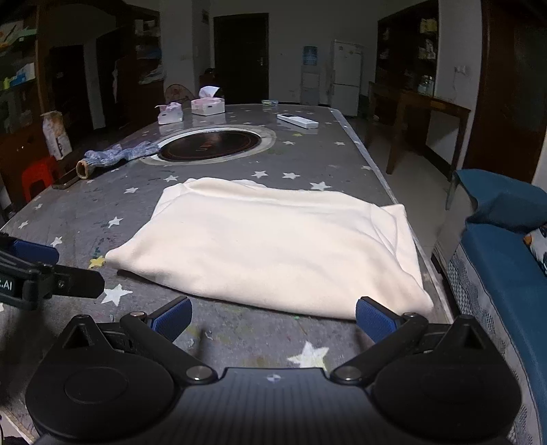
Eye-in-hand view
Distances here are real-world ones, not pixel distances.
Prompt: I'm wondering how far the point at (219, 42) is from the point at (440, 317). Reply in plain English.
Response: ~5.15 metres

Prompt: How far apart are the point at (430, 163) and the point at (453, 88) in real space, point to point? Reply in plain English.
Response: I'd say 0.94 metres.

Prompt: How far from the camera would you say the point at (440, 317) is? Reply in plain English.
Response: It's roughly 0.17 metres from the lens.

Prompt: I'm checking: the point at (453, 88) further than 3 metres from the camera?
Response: no

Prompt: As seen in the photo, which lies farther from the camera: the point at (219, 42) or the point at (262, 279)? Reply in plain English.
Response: The point at (219, 42) is the more distant one.

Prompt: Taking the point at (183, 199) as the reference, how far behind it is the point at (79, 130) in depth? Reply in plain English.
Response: 2.89 metres, approximately.

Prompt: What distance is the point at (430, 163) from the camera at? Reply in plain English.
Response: That's 2.40 metres.

